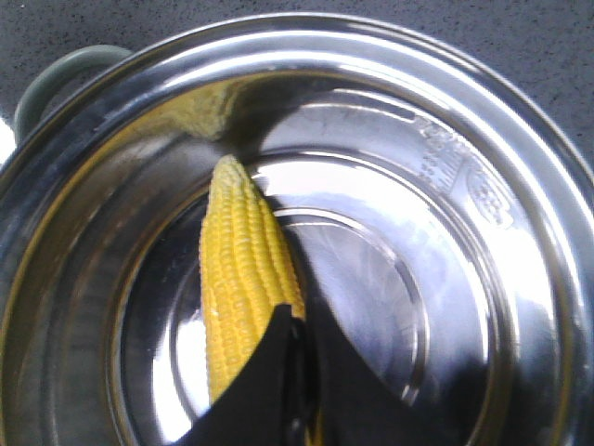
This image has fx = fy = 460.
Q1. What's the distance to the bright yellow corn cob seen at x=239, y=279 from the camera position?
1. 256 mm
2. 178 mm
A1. 2

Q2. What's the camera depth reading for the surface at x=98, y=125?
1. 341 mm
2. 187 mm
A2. 2

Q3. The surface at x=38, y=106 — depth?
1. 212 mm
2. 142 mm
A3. 1

